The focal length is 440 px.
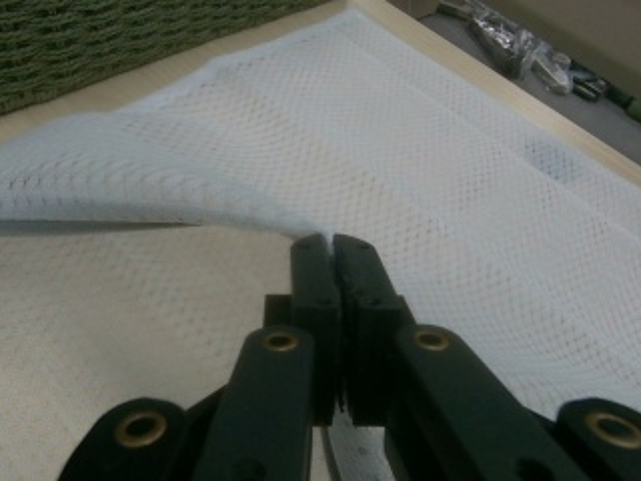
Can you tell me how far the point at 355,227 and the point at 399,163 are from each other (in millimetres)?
76

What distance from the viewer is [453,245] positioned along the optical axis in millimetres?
281

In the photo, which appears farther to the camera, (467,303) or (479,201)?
(479,201)

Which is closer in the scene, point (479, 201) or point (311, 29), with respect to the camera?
point (479, 201)

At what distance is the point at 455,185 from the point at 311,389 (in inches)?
11.04

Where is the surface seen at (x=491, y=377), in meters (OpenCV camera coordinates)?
(0.024, 0.019, 0.063)

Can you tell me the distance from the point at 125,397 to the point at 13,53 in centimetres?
19.1

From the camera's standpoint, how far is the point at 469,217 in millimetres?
301

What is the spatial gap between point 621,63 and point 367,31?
4.343 feet

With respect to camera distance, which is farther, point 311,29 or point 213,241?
point 311,29

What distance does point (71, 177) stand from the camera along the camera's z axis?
0.14 meters

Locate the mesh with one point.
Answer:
[487, 201]

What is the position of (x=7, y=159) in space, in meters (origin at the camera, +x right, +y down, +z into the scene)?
(-0.119, -0.031, 0.156)

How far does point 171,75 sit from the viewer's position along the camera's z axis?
11.81 inches

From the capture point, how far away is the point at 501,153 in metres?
0.36

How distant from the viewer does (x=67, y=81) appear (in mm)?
255

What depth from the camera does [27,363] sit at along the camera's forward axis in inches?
6.61

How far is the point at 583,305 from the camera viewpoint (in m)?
0.28
